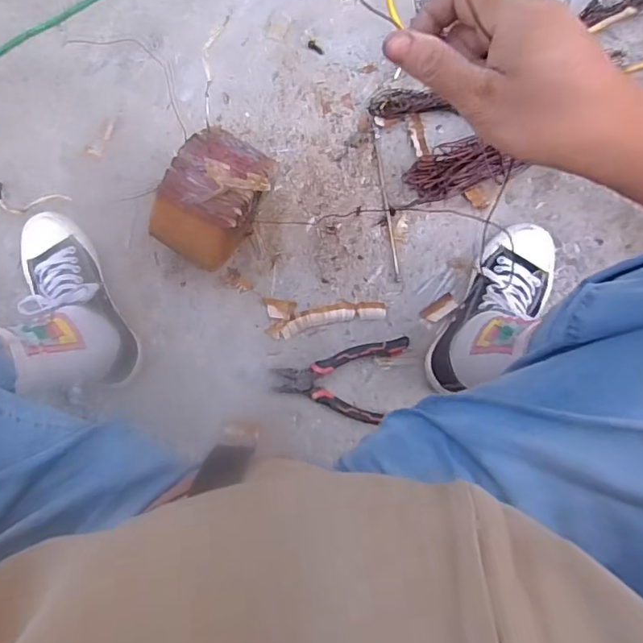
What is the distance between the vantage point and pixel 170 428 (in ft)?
2.20

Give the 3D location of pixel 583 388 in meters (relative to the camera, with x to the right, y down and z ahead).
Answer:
(0.166, 0.039, 0.374)

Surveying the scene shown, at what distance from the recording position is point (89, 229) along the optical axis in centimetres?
67.8

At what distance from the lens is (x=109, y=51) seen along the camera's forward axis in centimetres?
68.2

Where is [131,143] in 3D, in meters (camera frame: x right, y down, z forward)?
(-0.272, -0.256, 0.684)

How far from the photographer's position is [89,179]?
26.85 inches

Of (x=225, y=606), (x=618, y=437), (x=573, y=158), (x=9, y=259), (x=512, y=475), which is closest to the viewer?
(x=225, y=606)

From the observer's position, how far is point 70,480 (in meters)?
0.38

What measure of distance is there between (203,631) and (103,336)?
46.5cm

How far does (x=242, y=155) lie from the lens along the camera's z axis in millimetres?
576

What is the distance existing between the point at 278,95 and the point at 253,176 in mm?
236

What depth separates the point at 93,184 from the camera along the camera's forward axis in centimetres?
68.3

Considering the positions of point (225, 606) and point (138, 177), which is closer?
point (225, 606)

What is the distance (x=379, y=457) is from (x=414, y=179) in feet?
1.35

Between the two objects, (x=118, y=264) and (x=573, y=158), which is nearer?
(x=573, y=158)

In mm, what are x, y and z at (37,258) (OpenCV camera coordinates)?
(-375, -83, 633)

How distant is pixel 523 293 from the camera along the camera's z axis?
0.69 m

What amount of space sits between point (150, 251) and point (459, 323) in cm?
42.0

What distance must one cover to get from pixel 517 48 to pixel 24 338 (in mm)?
498

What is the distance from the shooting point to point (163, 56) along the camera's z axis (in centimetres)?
69.6

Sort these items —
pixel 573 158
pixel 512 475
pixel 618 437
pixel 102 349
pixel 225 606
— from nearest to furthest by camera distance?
pixel 225 606, pixel 573 158, pixel 618 437, pixel 512 475, pixel 102 349

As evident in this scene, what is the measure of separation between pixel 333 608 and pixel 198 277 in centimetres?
54.3

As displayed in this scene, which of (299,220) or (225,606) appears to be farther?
(299,220)
